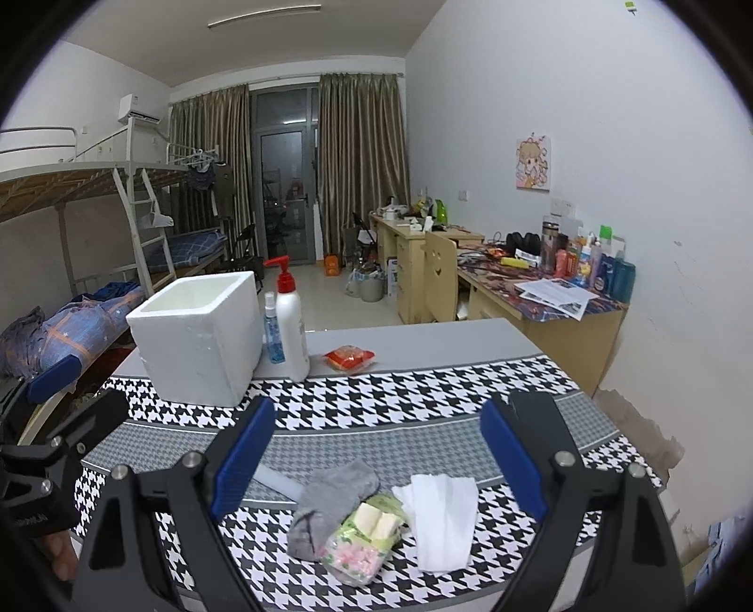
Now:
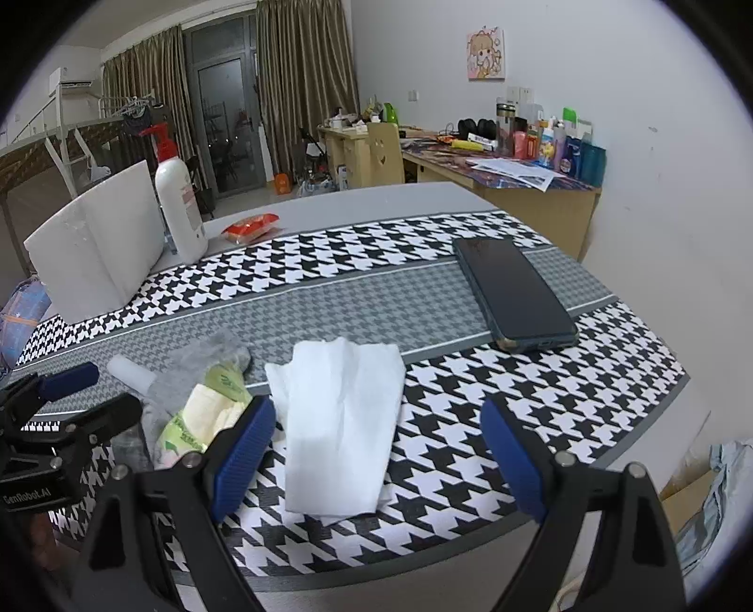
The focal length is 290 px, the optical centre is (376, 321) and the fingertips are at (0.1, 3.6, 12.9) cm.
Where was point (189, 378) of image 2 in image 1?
[338, 493]
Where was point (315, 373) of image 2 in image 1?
[429, 496]
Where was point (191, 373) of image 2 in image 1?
[339, 489]
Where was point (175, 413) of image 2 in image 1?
[343, 519]
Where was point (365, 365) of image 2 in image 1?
[456, 490]
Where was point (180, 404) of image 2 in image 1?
[343, 512]
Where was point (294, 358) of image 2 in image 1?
[412, 484]
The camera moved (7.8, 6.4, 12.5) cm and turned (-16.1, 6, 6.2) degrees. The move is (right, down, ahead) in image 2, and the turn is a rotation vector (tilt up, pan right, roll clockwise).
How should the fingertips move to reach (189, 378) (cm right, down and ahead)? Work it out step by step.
Match in image 1: (338, 493)
Lens distortion: too large to triangulate
Depth: about 16.9 cm
Right of the camera: about -13.1 cm
Down from the camera: about 4.0 cm
From the fingertips = (right, down, depth) - fingertips = (-13.1, 4.0, 16.9) - (0.1, 3.6, 12.9) = (-13.2, 0.4, 4.0) cm
Between the fingers? no
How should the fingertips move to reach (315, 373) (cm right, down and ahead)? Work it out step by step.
Match in image 1: (429, 496)
Lens distortion: too large to triangulate
Depth: about 17.5 cm
Right of the camera = (x - centre x) * depth / focal length = (315 - 376) * 17.5 / 290 = -3.7 cm
Down from the camera = (y - centre y) * depth / focal length = (373 - 321) * 17.5 / 290 = 3.1 cm
From the fingertips = (right, down, depth) - fingertips = (-3.7, 3.1, 17.5) - (0.1, 3.6, 12.9) = (-3.8, -0.5, 4.6) cm
Between the fingers? no
